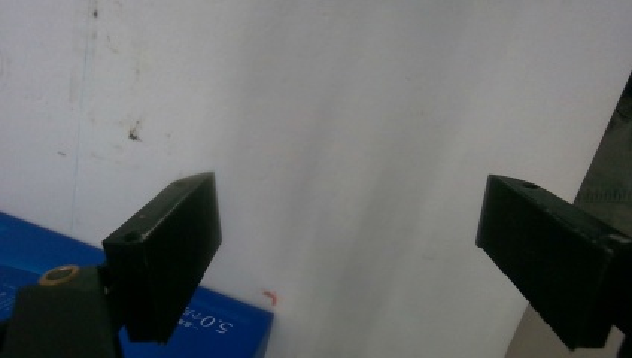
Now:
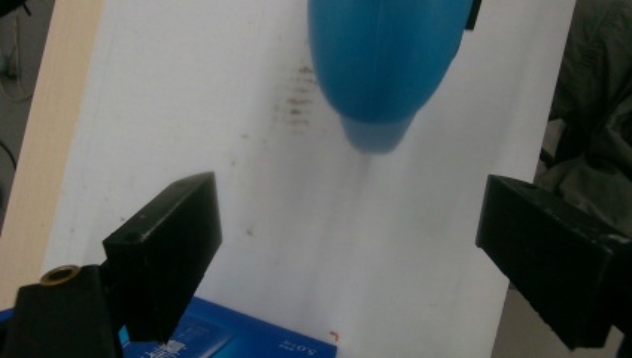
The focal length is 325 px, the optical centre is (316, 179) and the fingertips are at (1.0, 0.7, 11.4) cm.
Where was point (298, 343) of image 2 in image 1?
[207, 314]
